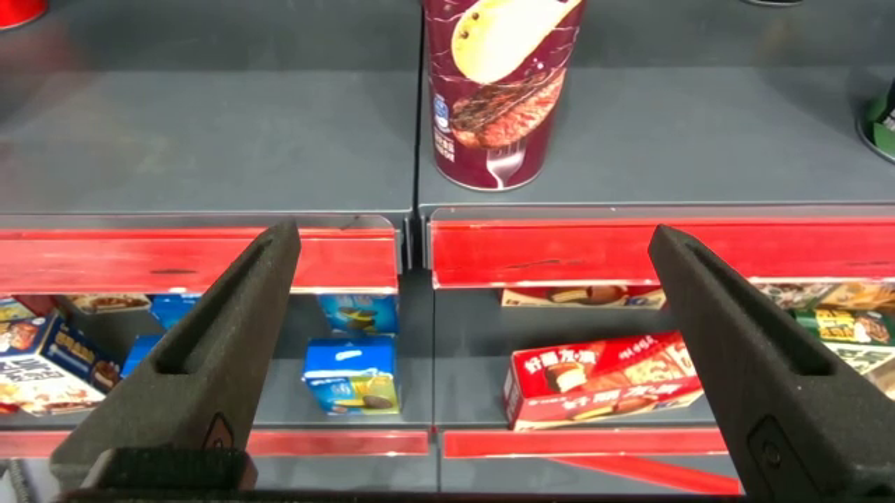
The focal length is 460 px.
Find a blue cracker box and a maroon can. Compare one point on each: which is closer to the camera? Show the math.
Blue cracker box: at (350, 379), depth: about 52.5 cm
Maroon can: at (501, 41), depth: about 18.9 cm
Depths: 18.9 < 52.5
Answer: maroon can
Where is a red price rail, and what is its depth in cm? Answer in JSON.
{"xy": [511, 246], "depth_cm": 25.4}
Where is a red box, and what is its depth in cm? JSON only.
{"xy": [576, 383], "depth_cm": 50.9}
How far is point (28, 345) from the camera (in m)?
0.493
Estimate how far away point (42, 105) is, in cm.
31.6
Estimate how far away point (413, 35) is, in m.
0.368
